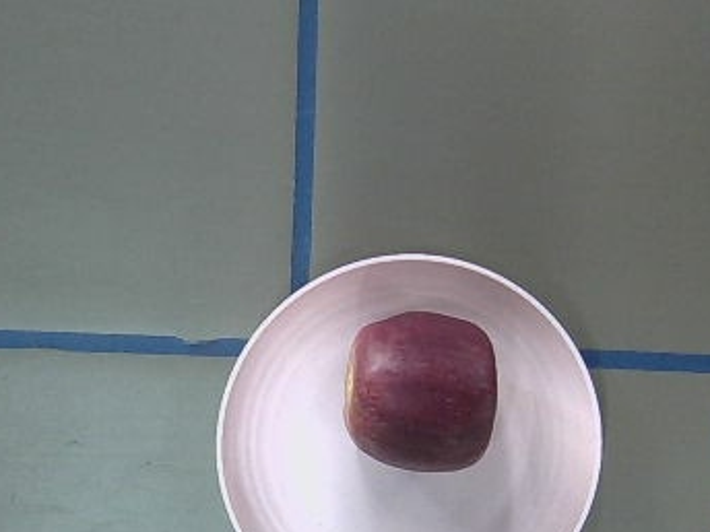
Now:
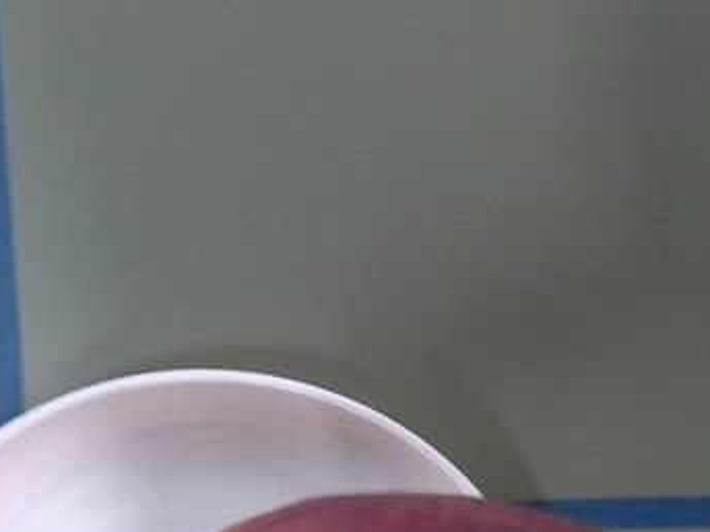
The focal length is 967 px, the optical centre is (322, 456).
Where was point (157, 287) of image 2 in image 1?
[391, 214]
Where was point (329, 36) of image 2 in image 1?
[498, 82]
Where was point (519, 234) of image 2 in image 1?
[593, 198]
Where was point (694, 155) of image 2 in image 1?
[691, 161]
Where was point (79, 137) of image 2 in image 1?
[356, 127]
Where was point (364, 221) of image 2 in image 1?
[508, 185]
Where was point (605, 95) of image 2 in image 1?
[645, 125]
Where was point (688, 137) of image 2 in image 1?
[688, 151]
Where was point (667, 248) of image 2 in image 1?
[673, 211]
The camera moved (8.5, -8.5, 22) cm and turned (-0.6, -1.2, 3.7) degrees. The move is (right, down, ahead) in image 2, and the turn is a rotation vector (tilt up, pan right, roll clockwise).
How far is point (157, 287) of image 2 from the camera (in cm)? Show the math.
Same point in image 1: (391, 214)
Lens distortion: small
Without the rotation = (391, 214) rotated by (0.6, 1.2, -3.7) degrees = (395, 198)
Disparity in x = 395 - 157 = 238 px
Pixels from centre = 395 - 322 = 73 px
Depth = (focal length * move right - pixels from centre * move ahead) / disparity = (967 * 8.5 - 73 * 22) / 238 = (8219.5 - 1606) / 238 = 6613.5 / 238 = 27.8 cm
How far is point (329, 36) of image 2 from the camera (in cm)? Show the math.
Same point in image 1: (498, 82)
Lens distortion: small
Without the rotation = (498, 82) rotated by (0.6, 1.2, -3.7) degrees = (495, 58)
Disparity in x = 495 - 329 = 166 px
Pixels from centre = 495 - 322 = 173 px
Depth = (focal length * move right - pixels from centre * move ahead) / disparity = (967 * 8.5 - 173 * 22) / 166 = (8219.5 - 3806) / 166 = 4413.5 / 166 = 26.6 cm
